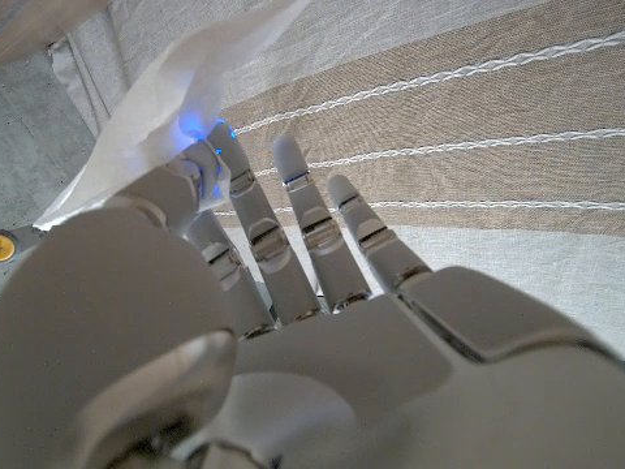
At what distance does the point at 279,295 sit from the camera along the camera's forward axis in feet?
0.37

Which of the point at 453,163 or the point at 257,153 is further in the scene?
the point at 257,153

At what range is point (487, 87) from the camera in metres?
0.47

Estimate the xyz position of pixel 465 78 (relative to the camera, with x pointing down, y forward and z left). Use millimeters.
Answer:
(-209, 472, -218)

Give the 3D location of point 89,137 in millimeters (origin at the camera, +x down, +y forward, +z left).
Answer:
(-290, 840, 723)

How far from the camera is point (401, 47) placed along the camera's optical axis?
18.60 inches

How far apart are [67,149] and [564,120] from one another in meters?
1.14

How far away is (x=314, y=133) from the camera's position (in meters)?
0.60

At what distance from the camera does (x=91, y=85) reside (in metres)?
0.74

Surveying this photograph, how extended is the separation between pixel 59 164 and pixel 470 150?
1.05 m

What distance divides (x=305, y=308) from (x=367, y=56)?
48.7 cm

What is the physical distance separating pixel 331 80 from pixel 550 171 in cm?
36.6

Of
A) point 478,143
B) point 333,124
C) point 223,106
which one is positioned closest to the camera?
point 478,143

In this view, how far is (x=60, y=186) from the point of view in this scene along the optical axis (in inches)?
30.41

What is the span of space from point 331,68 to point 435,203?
307 millimetres

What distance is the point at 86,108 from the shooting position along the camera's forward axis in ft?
2.62

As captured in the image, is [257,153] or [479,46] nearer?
[479,46]

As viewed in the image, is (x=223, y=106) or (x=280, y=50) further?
(x=223, y=106)

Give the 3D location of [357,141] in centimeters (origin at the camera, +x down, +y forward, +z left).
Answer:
(-16.5, 58.4, -8.1)

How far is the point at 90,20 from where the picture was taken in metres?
0.62

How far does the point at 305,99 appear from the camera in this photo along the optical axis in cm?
56.8

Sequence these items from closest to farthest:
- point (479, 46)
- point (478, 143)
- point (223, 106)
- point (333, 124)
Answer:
point (479, 46)
point (478, 143)
point (333, 124)
point (223, 106)

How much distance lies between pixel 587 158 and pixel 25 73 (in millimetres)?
1228
